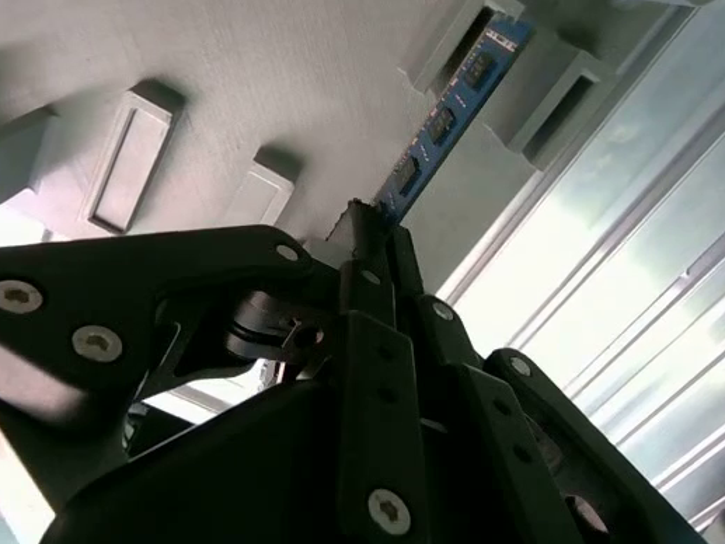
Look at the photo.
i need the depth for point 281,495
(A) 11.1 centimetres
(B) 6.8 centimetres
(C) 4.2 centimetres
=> (B) 6.8 centimetres
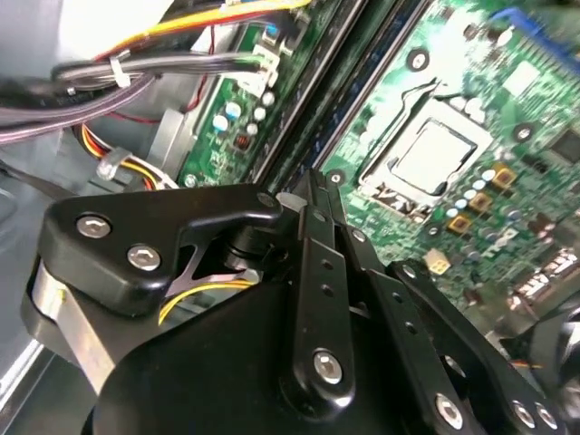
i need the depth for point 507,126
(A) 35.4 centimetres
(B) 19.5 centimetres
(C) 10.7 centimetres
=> (B) 19.5 centimetres
